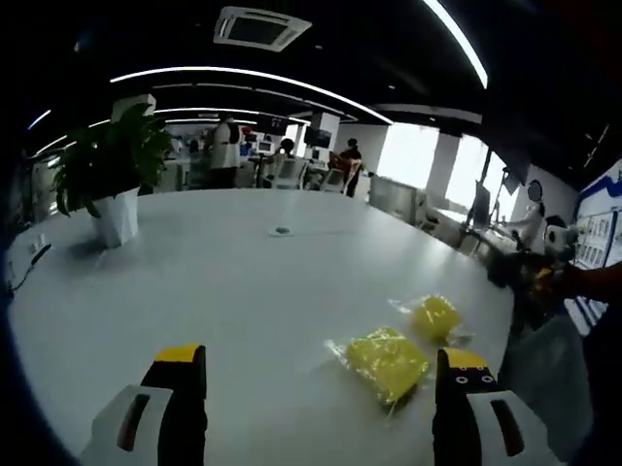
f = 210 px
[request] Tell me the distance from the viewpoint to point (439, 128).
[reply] 3891 millimetres
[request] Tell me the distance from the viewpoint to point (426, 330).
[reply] 272 millimetres
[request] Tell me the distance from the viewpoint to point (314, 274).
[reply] 397 millimetres
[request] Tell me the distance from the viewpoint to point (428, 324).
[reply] 272 millimetres
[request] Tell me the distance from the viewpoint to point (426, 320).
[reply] 277 millimetres
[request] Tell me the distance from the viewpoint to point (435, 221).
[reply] 2148 millimetres
